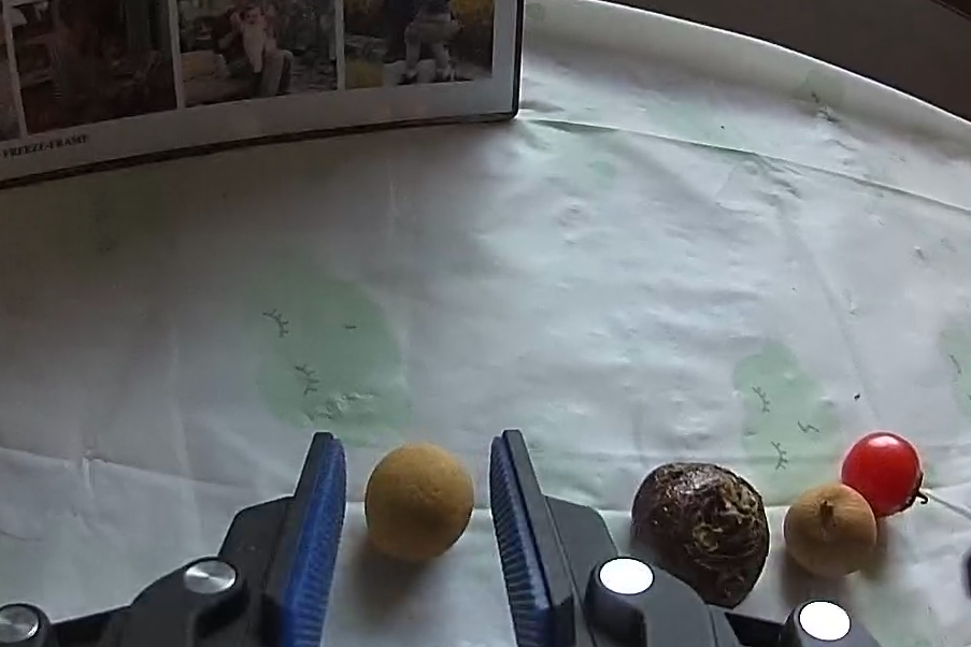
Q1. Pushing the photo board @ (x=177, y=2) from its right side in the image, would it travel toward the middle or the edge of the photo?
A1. the edge

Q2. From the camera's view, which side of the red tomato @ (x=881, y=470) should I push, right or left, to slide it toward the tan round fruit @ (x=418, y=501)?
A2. right

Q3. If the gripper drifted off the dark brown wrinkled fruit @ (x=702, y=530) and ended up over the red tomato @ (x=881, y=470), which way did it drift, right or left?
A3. right

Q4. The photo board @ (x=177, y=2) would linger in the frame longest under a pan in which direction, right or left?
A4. left

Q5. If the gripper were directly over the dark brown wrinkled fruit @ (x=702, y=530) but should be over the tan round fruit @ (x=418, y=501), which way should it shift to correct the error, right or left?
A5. left

